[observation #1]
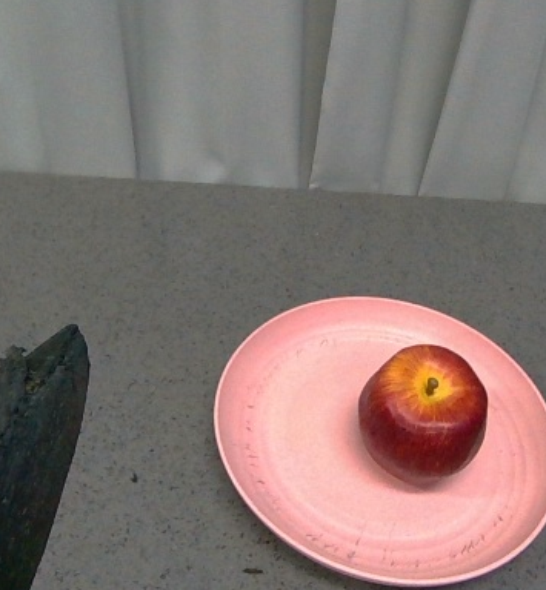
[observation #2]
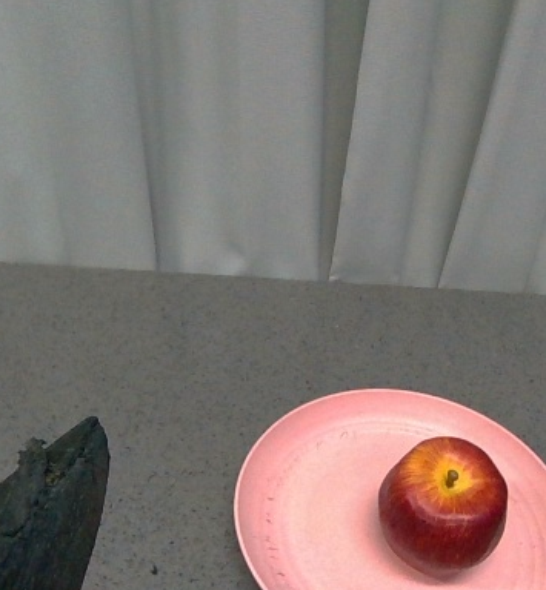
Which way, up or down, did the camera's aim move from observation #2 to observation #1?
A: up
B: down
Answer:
B: down
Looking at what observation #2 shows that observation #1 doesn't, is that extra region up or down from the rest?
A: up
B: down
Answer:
A: up
